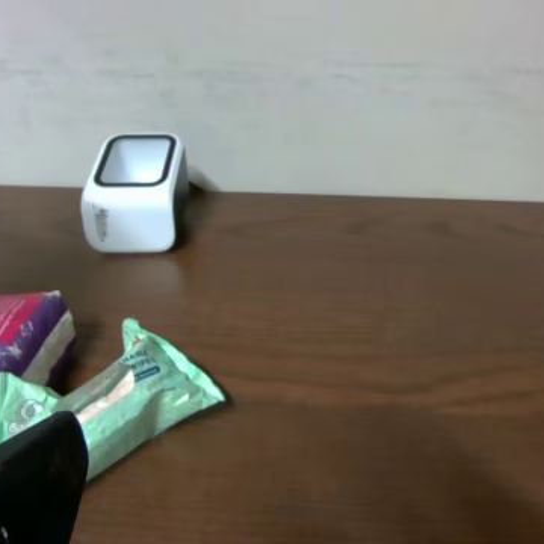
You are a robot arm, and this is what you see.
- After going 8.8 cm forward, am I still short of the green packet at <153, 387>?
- yes
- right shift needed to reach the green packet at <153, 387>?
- no
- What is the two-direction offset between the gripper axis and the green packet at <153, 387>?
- left by 9.5 cm / down by 10.4 cm
